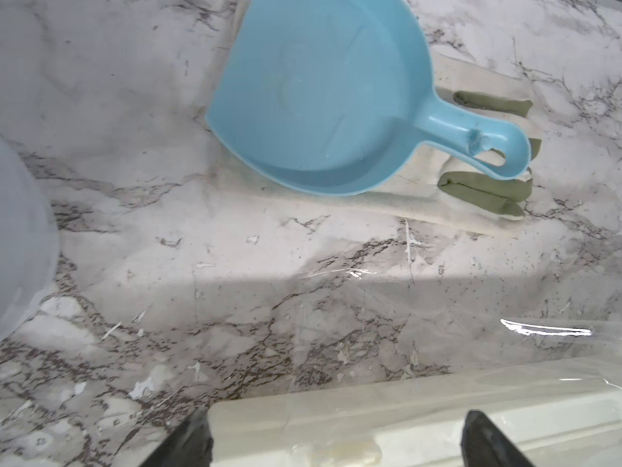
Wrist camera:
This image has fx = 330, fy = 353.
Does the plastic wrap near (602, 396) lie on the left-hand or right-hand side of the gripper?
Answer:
right
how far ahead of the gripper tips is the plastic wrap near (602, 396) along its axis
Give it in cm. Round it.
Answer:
7
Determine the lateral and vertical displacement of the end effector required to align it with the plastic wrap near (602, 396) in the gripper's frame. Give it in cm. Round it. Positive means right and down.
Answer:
[16, 8]
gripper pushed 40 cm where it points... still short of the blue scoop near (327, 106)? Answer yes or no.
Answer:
No
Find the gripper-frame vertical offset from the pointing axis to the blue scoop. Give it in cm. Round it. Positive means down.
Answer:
-6
